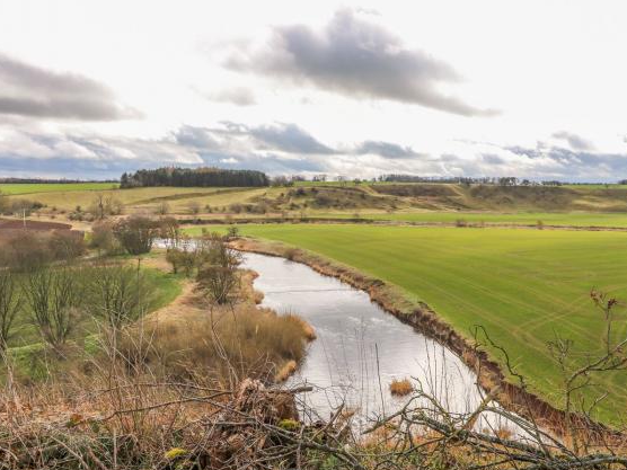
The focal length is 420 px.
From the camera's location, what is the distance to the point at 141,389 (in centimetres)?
432

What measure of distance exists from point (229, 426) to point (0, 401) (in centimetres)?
249

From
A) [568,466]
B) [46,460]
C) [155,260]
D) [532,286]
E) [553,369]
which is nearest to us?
[568,466]

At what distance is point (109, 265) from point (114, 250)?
86.4 feet

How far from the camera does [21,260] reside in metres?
26.5

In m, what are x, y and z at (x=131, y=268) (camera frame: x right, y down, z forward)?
(-12.31, 2.29, 28.52)

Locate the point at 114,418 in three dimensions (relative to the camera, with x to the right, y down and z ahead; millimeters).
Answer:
(-1927, 1781, 4136)

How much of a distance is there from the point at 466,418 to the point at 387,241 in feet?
223

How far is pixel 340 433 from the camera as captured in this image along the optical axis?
12.4ft

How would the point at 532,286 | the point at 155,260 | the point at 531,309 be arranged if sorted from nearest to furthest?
the point at 531,309
the point at 532,286
the point at 155,260

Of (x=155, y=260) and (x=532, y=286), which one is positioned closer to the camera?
(x=532, y=286)

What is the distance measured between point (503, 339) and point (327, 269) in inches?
1152

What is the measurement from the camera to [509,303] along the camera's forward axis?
32577 mm

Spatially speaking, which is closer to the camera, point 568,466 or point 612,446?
point 568,466

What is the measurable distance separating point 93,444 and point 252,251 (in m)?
67.5

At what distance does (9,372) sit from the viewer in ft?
13.2

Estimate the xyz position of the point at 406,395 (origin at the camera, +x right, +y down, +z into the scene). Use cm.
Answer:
(415, 713, 1885)

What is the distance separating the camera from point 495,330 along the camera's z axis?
26.7 m

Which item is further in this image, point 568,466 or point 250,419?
point 250,419

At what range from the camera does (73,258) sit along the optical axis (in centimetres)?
3070

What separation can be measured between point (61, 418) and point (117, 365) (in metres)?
0.69

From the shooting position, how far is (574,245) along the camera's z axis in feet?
199

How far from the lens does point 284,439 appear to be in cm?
389
